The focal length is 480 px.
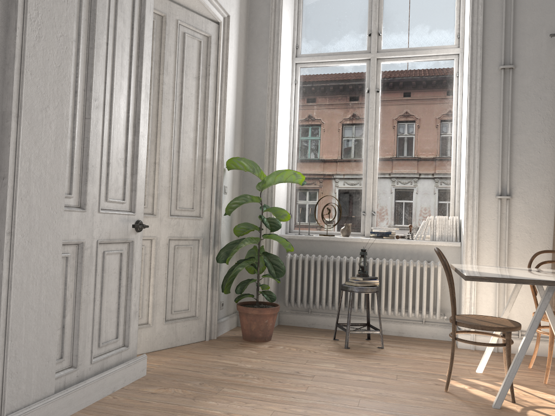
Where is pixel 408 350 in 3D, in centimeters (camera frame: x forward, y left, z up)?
(412, -113, -119)

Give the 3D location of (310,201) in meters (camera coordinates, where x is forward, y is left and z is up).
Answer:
(5.25, -0.36, 0.11)

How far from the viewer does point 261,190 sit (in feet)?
14.3

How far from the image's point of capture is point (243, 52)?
487 centimetres

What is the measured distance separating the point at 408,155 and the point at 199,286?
252 centimetres

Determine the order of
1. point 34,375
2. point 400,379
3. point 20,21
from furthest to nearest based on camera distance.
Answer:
point 400,379 → point 34,375 → point 20,21

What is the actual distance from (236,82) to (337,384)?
297cm

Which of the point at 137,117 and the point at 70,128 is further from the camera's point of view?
the point at 137,117

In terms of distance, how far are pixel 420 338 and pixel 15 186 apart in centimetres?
381

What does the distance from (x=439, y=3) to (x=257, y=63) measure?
1989 millimetres

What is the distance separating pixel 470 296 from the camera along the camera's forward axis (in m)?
4.29

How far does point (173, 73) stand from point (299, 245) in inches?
84.2

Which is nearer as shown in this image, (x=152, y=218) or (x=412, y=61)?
(x=152, y=218)

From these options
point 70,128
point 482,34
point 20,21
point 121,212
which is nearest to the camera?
point 20,21

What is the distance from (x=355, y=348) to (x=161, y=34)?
10.0 ft

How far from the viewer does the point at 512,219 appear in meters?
4.23

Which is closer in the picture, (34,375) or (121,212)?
(34,375)

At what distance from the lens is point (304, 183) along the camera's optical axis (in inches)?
171

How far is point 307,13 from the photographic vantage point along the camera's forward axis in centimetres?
535

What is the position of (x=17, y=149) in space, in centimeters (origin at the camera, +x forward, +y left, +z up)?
(213, 115, 28)

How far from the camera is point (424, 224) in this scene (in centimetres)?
470

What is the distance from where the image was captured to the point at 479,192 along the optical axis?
4315mm

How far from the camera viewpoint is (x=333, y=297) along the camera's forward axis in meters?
4.90
